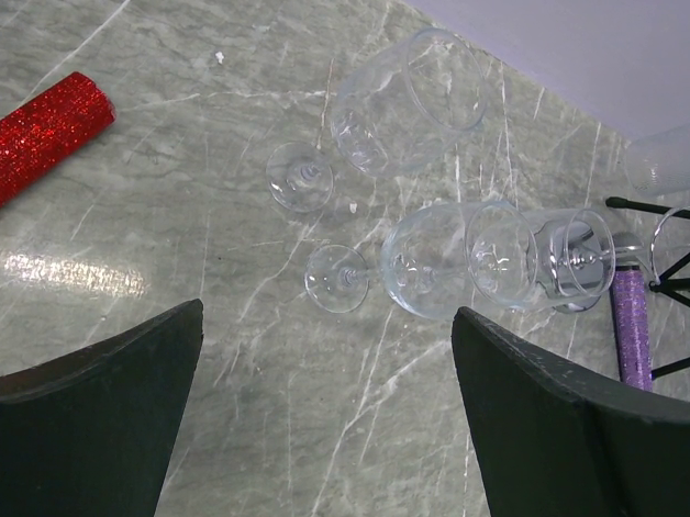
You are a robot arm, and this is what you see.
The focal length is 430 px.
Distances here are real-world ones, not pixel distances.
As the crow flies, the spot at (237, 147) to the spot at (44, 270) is 0.179 m.
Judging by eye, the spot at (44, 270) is 0.298 m from the camera.
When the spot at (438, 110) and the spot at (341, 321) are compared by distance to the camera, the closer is the spot at (341, 321).
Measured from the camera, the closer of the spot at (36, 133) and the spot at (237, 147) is the spot at (36, 133).
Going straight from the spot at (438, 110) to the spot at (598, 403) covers 0.501 m.
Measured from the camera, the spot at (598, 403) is 0.067 m away.
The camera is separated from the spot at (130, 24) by 0.348 m.
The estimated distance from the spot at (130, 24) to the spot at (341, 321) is 0.311 m.
